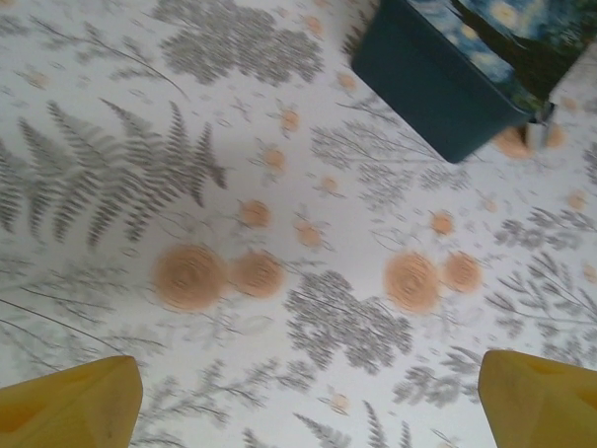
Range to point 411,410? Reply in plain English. The depth is 0.234m.
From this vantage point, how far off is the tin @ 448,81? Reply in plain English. I'd estimate 0.257m.
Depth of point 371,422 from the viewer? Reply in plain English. Maybe 0.226m.
